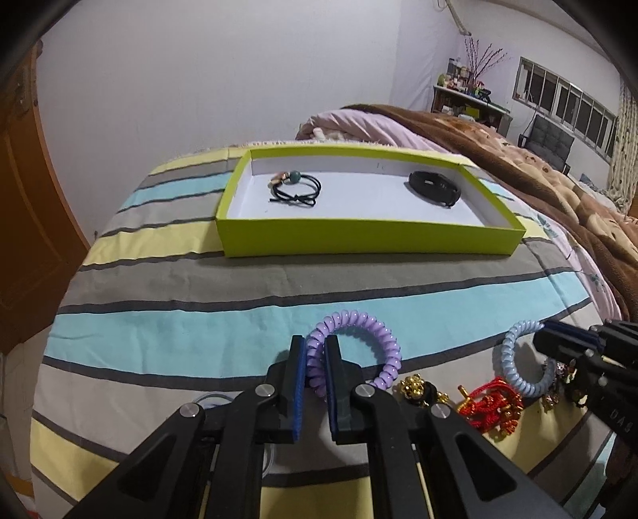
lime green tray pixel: 359,236
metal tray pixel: No metal tray in view.
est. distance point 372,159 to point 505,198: 229 millimeters.
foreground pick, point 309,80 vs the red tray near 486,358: Not in the image.
